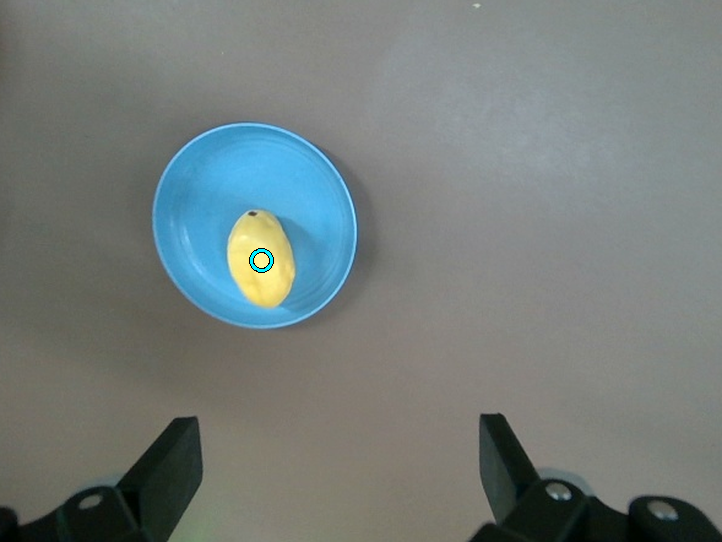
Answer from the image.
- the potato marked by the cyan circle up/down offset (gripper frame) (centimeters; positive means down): -2.3
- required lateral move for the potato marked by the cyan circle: left
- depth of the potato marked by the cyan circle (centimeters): 41.4
